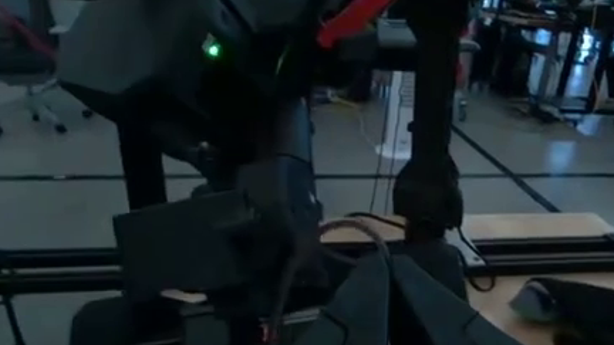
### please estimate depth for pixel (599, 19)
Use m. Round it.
3.7

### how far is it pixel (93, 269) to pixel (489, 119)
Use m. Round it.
4.1

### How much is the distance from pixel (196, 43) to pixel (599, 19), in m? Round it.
4.5

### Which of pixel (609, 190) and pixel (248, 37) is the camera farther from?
pixel (609, 190)

